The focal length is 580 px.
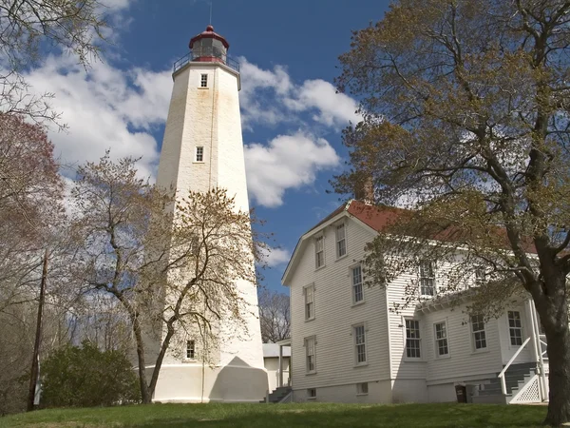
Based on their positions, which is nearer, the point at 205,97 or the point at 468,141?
the point at 468,141

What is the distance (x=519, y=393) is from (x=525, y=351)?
2.19 m

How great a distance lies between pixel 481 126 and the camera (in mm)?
11305

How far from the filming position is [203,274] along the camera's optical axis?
67.8 feet

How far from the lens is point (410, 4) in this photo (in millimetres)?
12820

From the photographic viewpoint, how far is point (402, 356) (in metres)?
21.8

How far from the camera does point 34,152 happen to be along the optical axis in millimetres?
18266

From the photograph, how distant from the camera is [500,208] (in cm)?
1196

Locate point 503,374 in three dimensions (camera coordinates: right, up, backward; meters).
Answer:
(6.70, -4.90, -17.81)

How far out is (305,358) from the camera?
2692 cm

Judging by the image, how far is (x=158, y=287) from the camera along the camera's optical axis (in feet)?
67.1

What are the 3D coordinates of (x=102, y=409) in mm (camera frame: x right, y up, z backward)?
(-5285, -5642, -16812)

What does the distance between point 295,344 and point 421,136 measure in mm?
18503

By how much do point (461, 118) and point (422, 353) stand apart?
13.2 m

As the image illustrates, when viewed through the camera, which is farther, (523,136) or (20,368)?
(20,368)

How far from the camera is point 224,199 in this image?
2119 cm

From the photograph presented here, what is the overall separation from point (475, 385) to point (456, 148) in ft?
34.9

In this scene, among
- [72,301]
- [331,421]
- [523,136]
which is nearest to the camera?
[523,136]

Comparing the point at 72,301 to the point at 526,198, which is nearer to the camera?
the point at 526,198

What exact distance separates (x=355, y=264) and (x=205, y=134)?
9377 mm

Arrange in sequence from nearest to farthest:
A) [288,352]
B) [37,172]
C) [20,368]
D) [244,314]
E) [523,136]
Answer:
1. [523,136]
2. [37,172]
3. [244,314]
4. [20,368]
5. [288,352]

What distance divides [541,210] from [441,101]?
2.81 m

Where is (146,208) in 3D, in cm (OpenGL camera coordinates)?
(-517, 20, -2177)
